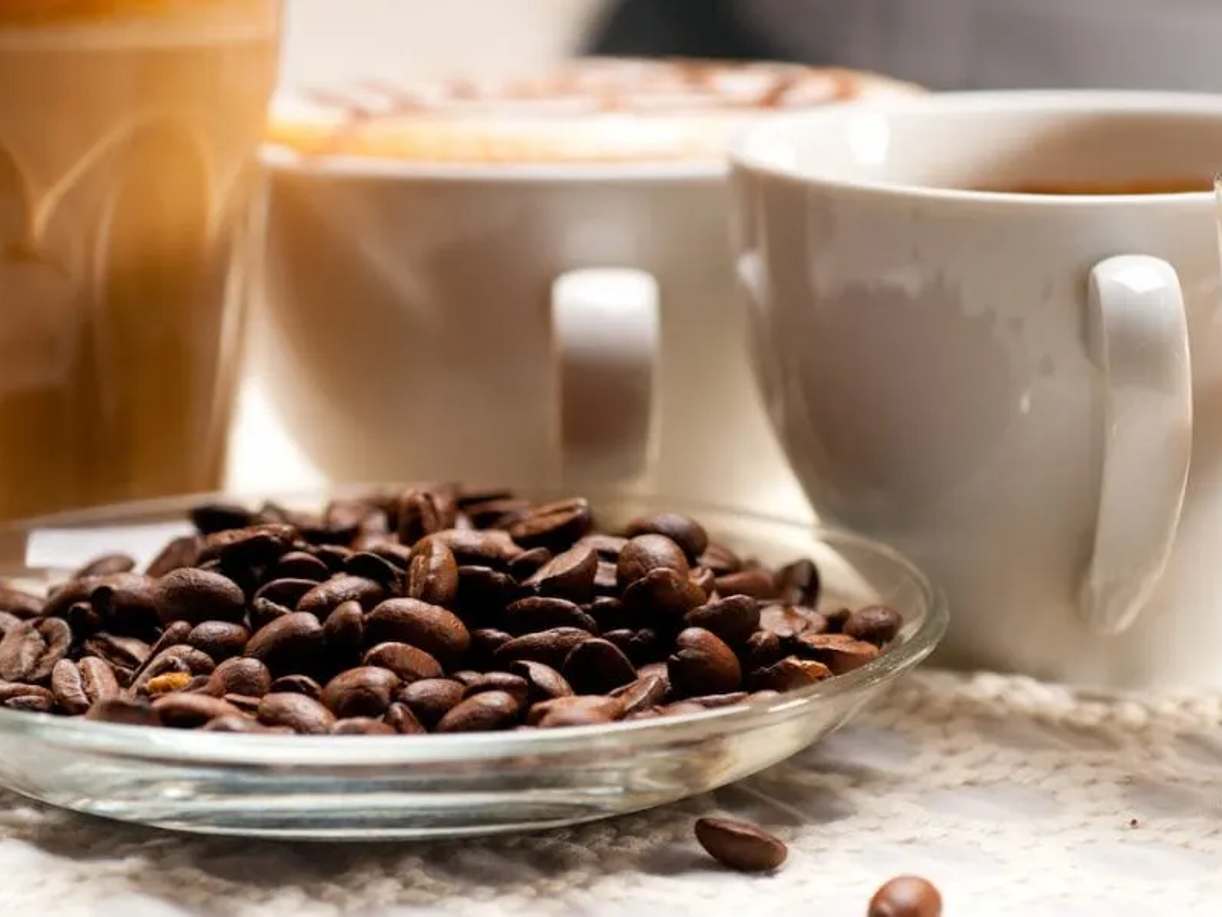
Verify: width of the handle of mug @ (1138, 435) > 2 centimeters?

No

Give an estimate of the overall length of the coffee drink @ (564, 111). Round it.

9 centimeters

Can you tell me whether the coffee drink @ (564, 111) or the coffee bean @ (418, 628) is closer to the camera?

The coffee bean

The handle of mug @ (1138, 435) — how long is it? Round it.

4 centimeters

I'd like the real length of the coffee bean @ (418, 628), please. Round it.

1 centimeter

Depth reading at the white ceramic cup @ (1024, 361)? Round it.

33 centimeters

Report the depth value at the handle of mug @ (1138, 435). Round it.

32 centimeters

